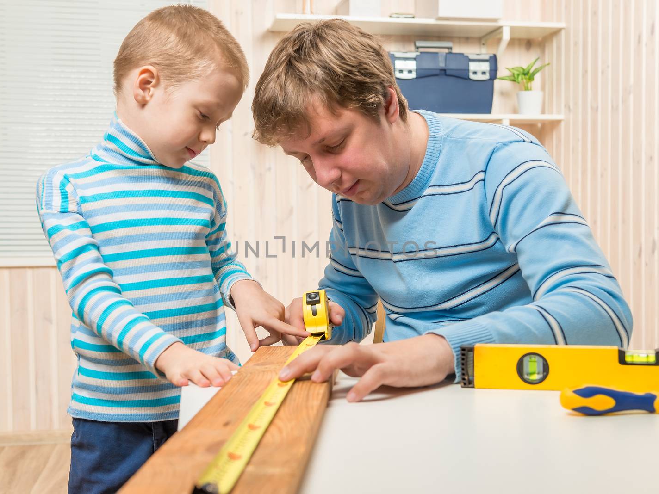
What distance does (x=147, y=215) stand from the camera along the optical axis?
1.12 metres

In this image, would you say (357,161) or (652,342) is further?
(652,342)

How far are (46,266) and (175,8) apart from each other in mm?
1892

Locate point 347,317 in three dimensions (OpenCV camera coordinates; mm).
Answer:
(37, 144, 1282)

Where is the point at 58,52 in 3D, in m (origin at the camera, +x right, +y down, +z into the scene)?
(-1.18, -0.84, 2.71)

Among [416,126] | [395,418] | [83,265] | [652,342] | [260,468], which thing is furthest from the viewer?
[652,342]

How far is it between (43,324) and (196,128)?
2.04 metres

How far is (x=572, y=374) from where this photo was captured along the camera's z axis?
0.74 meters

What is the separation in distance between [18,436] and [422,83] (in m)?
2.36

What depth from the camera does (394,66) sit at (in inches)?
106

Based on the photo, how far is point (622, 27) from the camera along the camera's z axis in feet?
7.84

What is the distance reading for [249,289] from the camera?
1.18 m

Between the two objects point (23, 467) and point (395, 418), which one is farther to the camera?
point (23, 467)

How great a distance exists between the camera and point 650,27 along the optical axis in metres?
2.20

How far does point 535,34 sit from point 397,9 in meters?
0.67

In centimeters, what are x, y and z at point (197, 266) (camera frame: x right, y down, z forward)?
(-25, 4, 117)

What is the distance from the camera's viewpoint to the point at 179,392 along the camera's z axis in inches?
44.4

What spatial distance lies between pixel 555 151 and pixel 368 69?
2.20m

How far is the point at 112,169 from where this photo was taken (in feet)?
3.71

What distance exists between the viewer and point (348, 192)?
42.8 inches

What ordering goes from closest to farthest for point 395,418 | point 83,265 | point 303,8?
point 395,418 → point 83,265 → point 303,8

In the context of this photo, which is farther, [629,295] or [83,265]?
[629,295]

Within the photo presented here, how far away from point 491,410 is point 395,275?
525 millimetres
